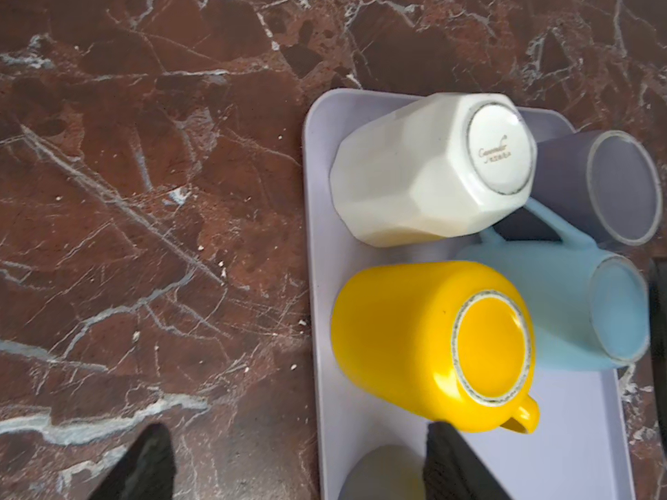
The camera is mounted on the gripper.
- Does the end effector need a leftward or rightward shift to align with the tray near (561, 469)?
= right
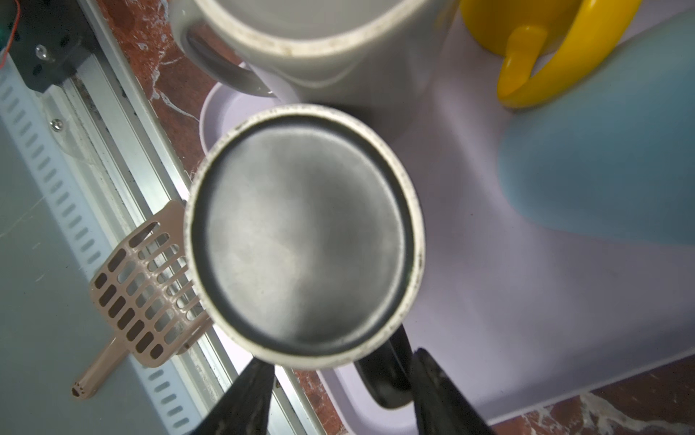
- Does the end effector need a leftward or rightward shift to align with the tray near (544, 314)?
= right
